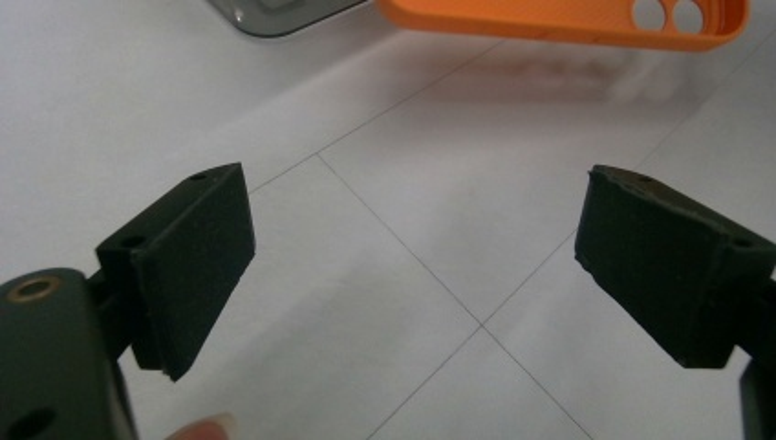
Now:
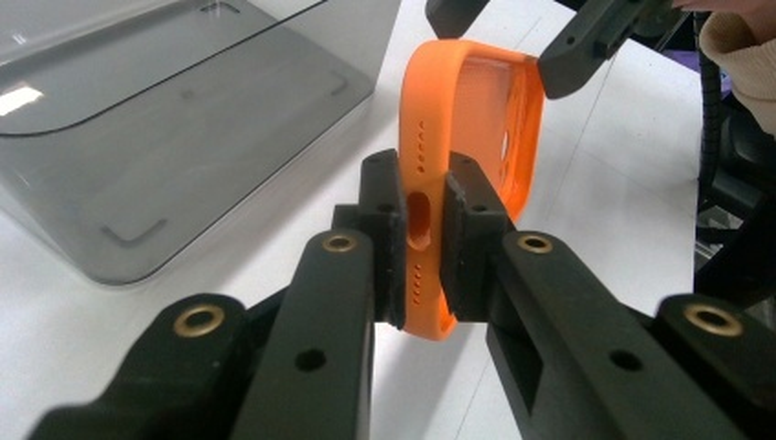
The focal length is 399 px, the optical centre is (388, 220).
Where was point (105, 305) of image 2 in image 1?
[244, 52]
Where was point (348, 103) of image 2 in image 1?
out of view
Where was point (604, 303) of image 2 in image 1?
on the gripper
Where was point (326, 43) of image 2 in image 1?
out of view
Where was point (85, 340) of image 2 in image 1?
[224, 71]
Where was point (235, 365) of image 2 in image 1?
on the gripper
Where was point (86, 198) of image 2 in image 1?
out of view
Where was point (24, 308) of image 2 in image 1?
[185, 42]
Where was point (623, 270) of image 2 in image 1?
out of view
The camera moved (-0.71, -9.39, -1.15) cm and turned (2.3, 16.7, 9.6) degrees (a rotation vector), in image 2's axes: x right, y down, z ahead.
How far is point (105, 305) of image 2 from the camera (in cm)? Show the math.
Same point in image 1: (244, 52)
Lens distortion: small
Without the rotation = (244, 52) rotated by (-2.3, -16.7, -9.6) degrees = (65, 83)
Shift in y = 83 - 305 = -222 px
Pixels from centre = 83 - 220 = -137 px
Depth = (focal length * move down - pixels from centre * move ahead) / shift = (399 * (-9.39) - (-137) * (-1.15)) / (-222) = (-3746.61 - 157.55) / (-222) = -3904.16 / (-222) = 17.6 cm
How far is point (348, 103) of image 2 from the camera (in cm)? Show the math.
Same point in image 1: out of view, so can't triangulate
Estimated depth ≈ 27.3 cm
